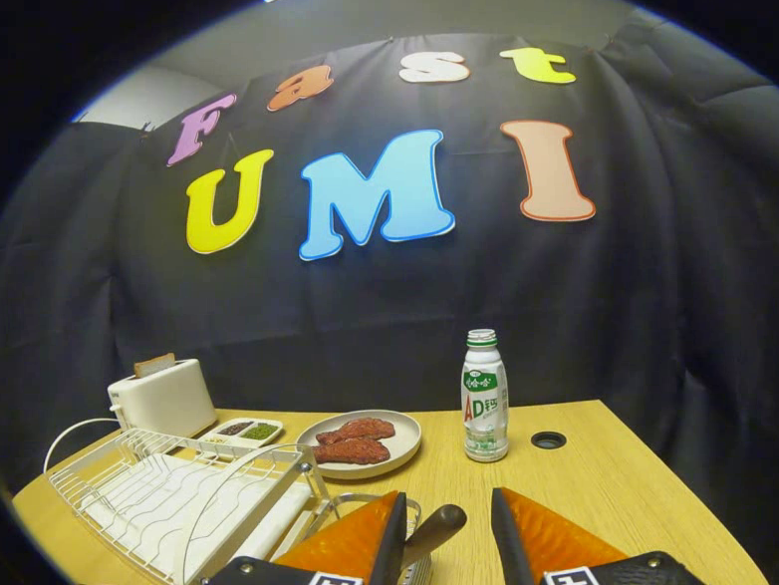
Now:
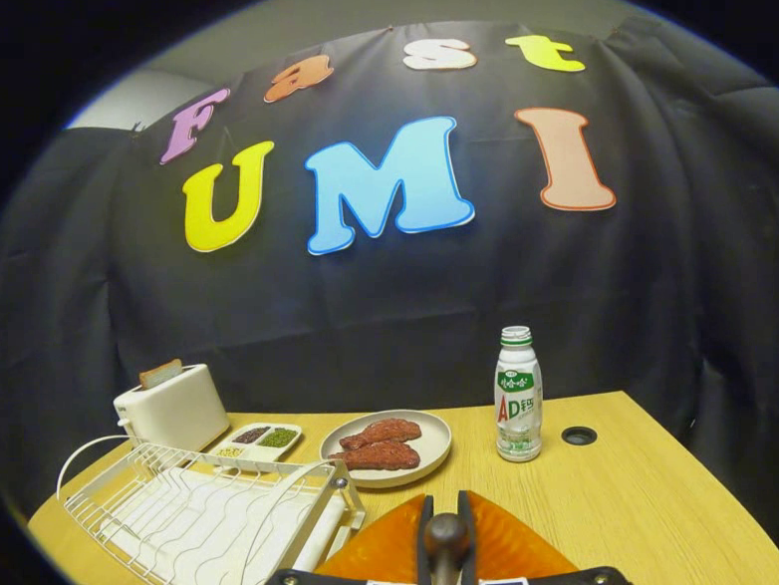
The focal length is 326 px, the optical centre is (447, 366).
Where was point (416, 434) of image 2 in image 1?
[390, 432]
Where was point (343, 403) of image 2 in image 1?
[326, 403]
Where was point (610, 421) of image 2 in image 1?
[581, 427]
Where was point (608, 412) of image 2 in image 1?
[580, 418]
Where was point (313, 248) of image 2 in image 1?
[304, 254]
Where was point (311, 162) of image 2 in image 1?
[306, 172]
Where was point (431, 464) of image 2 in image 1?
[398, 460]
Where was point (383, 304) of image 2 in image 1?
[366, 309]
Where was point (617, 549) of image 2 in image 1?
hidden
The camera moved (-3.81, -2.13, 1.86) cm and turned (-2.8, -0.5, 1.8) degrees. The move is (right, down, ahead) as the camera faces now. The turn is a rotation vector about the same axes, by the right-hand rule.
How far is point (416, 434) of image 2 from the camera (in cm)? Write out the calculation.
Same point in image 1: (390, 432)
Lens distortion: too large to triangulate
Depth ≈ 51.0 cm
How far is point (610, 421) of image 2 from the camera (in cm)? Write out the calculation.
Same point in image 1: (581, 427)
Lens distortion: too large to triangulate
Depth ≈ 49.6 cm
